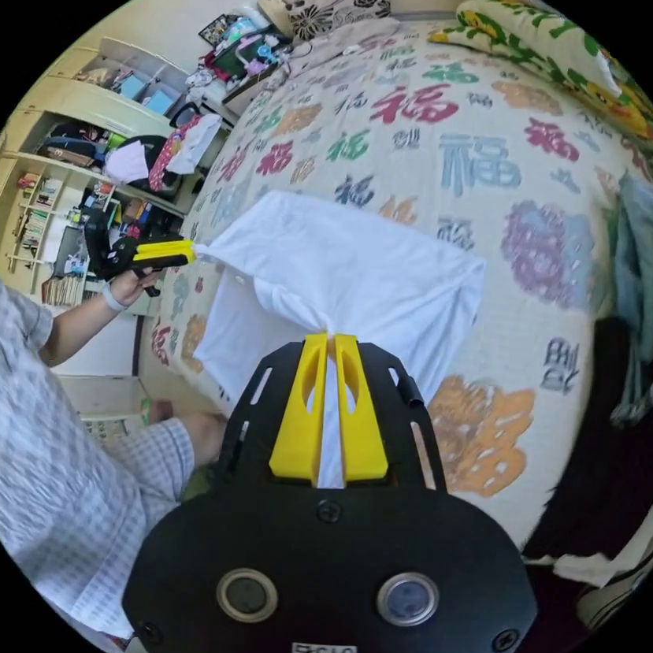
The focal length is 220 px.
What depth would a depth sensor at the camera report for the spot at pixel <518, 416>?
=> 203 mm
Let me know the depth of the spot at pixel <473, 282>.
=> 259 mm
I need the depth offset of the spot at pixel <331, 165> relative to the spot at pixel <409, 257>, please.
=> 111 mm
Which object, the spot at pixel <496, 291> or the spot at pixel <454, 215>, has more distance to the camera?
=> the spot at pixel <454, 215>
